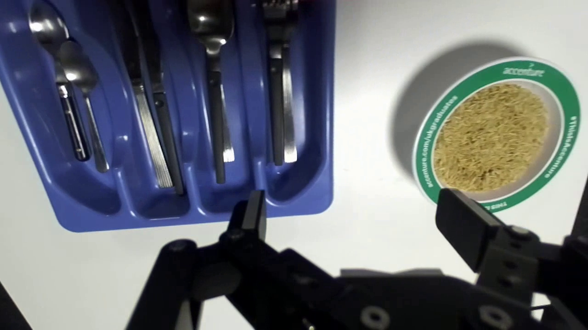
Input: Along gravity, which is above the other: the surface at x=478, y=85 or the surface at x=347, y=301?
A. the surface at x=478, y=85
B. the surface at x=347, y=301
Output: B
